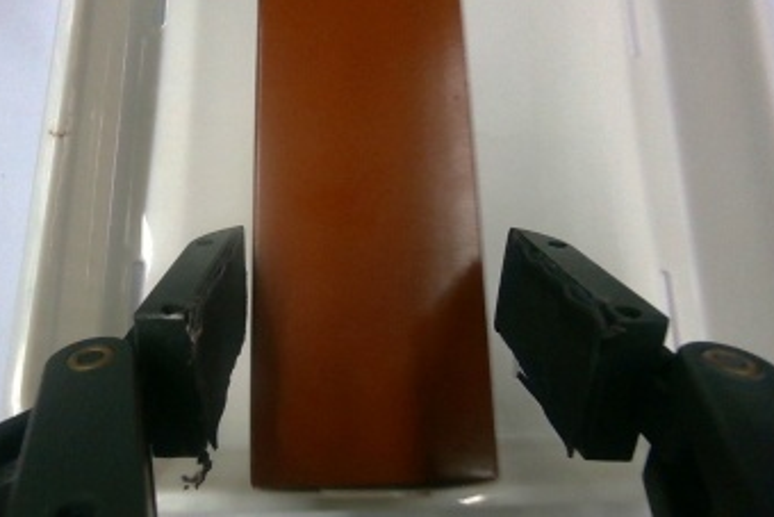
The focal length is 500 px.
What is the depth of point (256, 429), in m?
0.081
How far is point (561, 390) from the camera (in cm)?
7.5
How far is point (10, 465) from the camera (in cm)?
6.1
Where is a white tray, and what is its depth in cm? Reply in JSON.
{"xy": [92, 142], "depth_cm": 13.5}
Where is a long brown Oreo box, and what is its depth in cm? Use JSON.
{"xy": [360, 199], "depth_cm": 8.9}
